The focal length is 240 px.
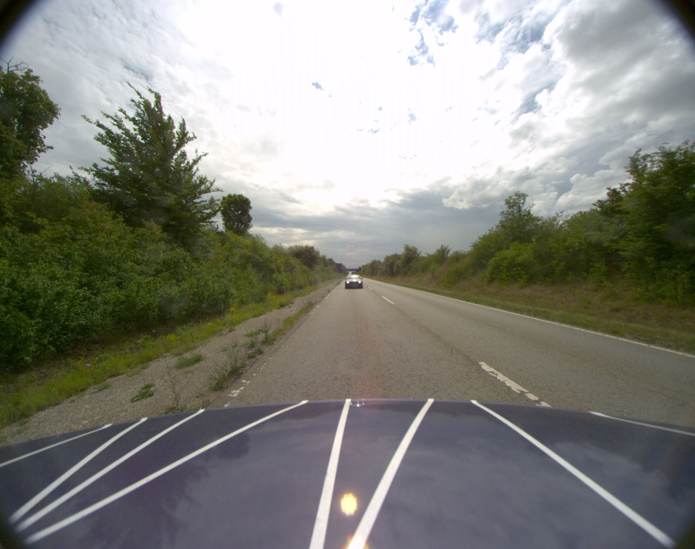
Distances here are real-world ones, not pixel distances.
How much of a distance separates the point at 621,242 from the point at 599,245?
2.29 ft

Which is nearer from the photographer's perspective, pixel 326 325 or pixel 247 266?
pixel 326 325

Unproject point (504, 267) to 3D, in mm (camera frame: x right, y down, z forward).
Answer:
(10808, -663, 16967)

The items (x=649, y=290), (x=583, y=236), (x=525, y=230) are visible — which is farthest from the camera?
(x=525, y=230)

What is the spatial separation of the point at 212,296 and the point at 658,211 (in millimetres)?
16904

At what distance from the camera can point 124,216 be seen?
11326 mm

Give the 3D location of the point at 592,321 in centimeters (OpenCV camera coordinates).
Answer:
(793, 143, 795)

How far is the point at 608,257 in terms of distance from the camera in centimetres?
1088

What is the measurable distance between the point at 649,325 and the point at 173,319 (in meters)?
14.4

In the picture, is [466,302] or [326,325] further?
[466,302]

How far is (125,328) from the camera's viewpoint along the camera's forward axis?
637 cm

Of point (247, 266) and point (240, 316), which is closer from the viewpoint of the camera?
point (240, 316)

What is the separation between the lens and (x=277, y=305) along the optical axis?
47.8 ft

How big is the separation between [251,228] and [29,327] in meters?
22.2

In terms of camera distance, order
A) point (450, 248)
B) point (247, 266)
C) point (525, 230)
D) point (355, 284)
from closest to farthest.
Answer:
1. point (247, 266)
2. point (525, 230)
3. point (355, 284)
4. point (450, 248)

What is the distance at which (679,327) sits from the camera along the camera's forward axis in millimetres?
6592

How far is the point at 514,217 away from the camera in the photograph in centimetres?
1965

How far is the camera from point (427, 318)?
8574 millimetres

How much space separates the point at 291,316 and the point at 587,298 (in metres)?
12.5

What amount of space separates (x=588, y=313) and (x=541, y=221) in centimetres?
1345

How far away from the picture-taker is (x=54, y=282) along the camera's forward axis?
4.91 metres

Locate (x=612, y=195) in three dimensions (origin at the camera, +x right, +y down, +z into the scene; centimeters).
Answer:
(1266, -393, 1173)

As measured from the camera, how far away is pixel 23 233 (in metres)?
6.97
